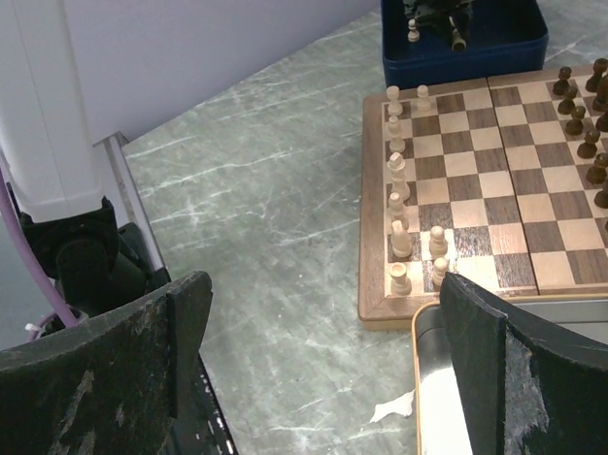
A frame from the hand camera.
Question: Give me the range from the camera to the board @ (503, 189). (Unit: cm) A rough figure will do. Say it as you would aloud.
Answer: Thirty-nine centimetres

Question: lateral offset of the navy tray @ (506, 48) from the gripper fingers? (Unit: cm) A rough figure will do. Say it as you would aloud.
Answer: Right by nineteen centimetres

Question: teleop check: sideways distance from claw to the board? (Unit: cm) A rough figure will do. Say it as you would aloud.
Answer: Right by sixteen centimetres

Question: How far is the navy tray @ (506, 48) in front of your fingers, counting only the gripper's forward direction? (Unit: cm) A rough figure will do. Say it as you would aloud.
Answer: Thirty-seven centimetres

